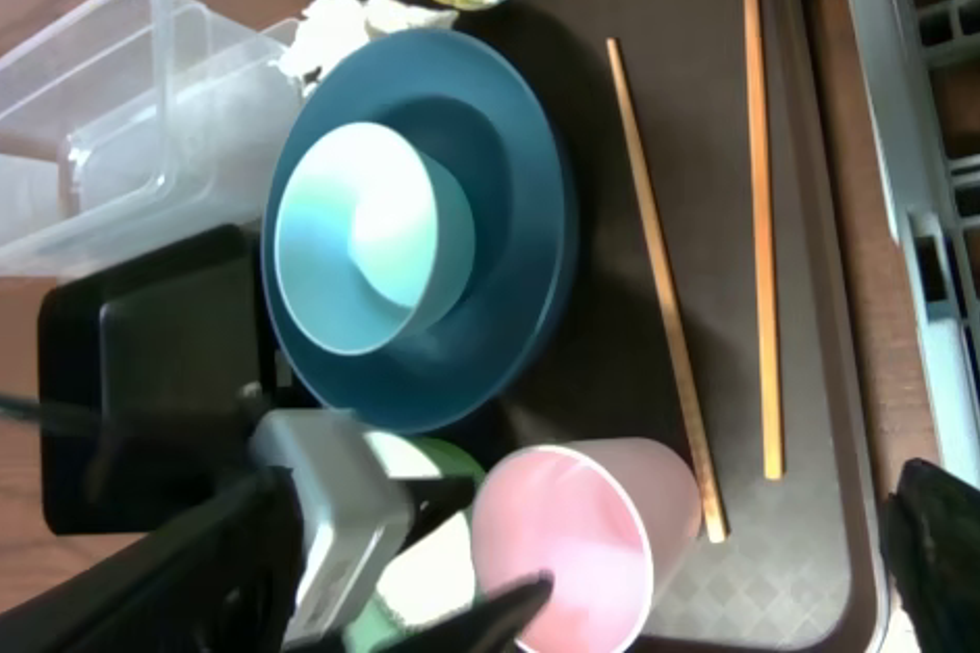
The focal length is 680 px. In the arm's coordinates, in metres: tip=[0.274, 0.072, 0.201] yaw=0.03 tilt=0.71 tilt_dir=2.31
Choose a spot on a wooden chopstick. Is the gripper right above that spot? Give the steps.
Wooden chopstick: at (716, 527)
Where the gripper would land: (833, 399)
Offset right in the image ≈ -0.050 m
Offset up in the image ≈ -0.058 m
Image right, in the arm's axes = (cos(yaw), sin(yaw)) = (cos(0.03), sin(0.03)) = (1.000, 0.030)
Image up, in the arm's axes = (-sin(yaw), cos(yaw)) = (-0.030, 1.000)
Move = offset right × image right + offset up × image up = -0.050 × (1.000, 0.030) + (-0.058) × (-0.030, 1.000) = (-0.048, -0.060) m
Target = tip + move = (0.274, 0.072) + (-0.048, -0.060) = (0.226, 0.012) m
Distance to move = √((-0.048)² + (-0.060)²) = 0.077 m
Lined up (within 0.02 m)? 0.077 ≥ 0.02, so no
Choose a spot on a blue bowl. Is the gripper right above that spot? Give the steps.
Blue bowl: at (429, 84)
Where the gripper would land: (833, 399)
Offset right in the image ≈ -0.194 m
Offset up in the image ≈ 0.158 m
Image right, in the arm's axes = (cos(yaw), sin(yaw)) = (cos(0.03), sin(0.03)) = (1.000, 0.030)
Image up, in the arm's axes = (-sin(yaw), cos(yaw)) = (-0.030, 1.000)
Move = offset right × image right + offset up × image up = -0.194 × (1.000, 0.030) + 0.158 × (-0.030, 1.000) = (-0.199, 0.152) m
Target = tip + move = (0.274, 0.072) + (-0.199, 0.152) = (0.075, 0.224) m
Distance to move = √((-0.199)² + 0.152²) = 0.250 m
Lined up (within 0.02 m)? 0.250 ≥ 0.02, so no
